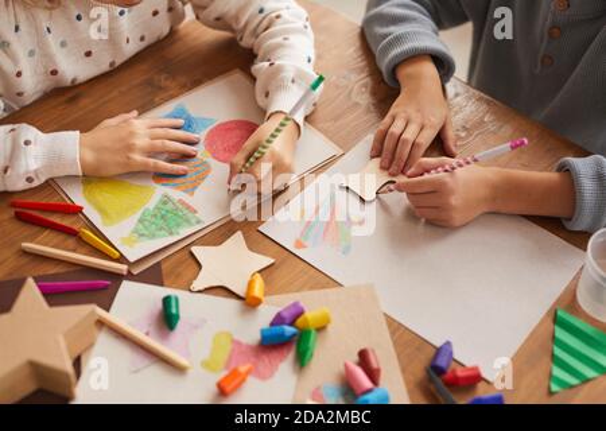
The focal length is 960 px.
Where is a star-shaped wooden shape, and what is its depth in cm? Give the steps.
Pixel: (228, 266)
Edge pixels: (191, 283), (272, 259)
Size in the image = √((272 − 191)² + (283 − 259)²) = 84 px
Actual size ≈ 8.5 cm
Distance from the camera = focal length × actual size ÷ size in the image = 960 × 8.5 ÷ 84 = 97.1 cm
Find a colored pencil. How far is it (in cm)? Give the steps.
Pixel: (74, 257)
Edge pixels: (22, 245), (127, 271)
Size in the image = √((127 − 22)² + (271 − 245)²) = 108 px
Actual size ≈ 10.8 cm
Distance from the camera = focal length × actual size ÷ size in the image = 960 × 10.8 ÷ 108 = 96.0 cm
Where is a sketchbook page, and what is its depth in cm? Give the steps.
Pixel: (432, 266)
Edge pixels: (279, 212), (548, 306)
Size in the image = √((548 − 279)² + (306 − 212)²) = 285 px
Actual size ≈ 28.8 cm
Distance from the camera = focal length × actual size ÷ size in the image = 960 × 28.8 ÷ 285 = 97.0 cm
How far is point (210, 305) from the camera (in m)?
0.933
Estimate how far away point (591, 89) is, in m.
1.167
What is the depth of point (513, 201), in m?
1.005
